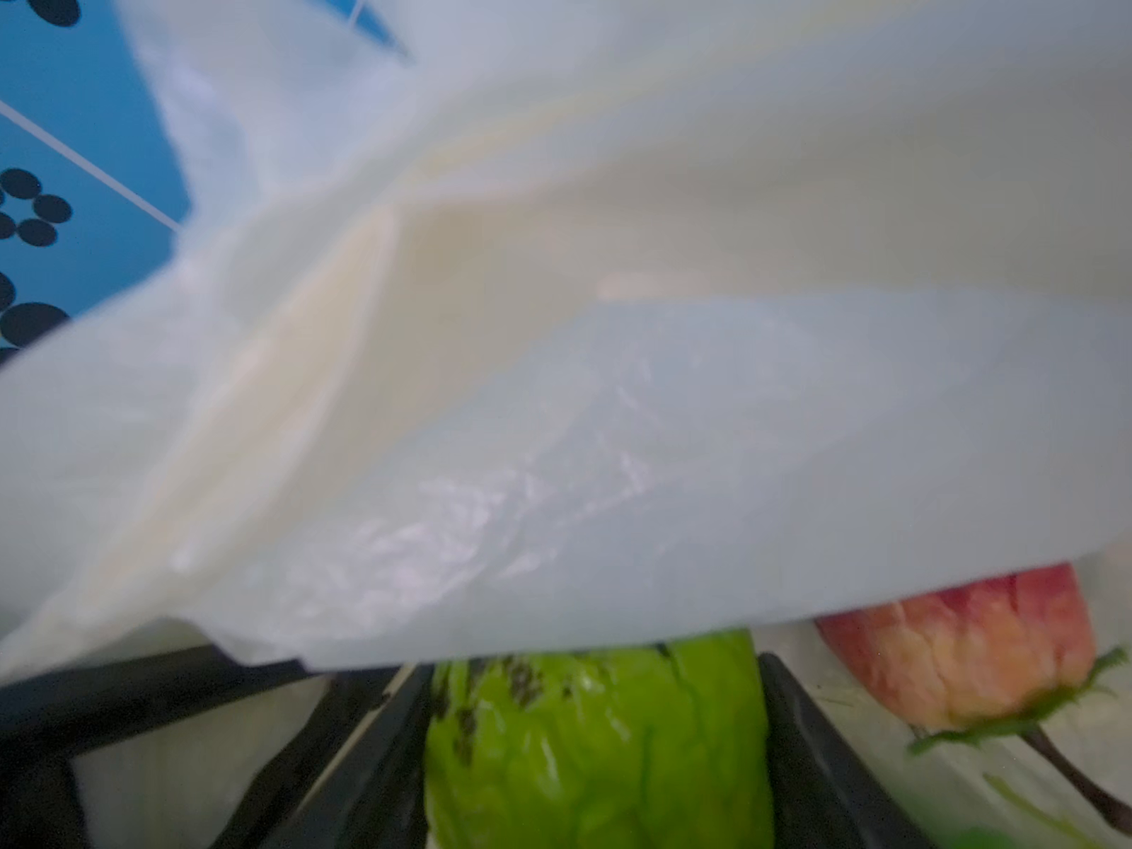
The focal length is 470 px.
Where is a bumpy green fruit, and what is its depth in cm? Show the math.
Pixel: (586, 750)
Edge pixels: (426, 752), (765, 739)
Span in pixels = √((765 − 426)² + (752 − 739)²) = 339 px
Physical span ≈ 5.5 cm
Distance = focal length × physical span / span in pixels = 470 × 5.5 / 339 = 7.6 cm
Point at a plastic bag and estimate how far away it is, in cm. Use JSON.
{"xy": [959, 800], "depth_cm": 11.7}
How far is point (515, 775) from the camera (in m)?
0.071
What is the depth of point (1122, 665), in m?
0.114
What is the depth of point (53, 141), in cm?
24.0
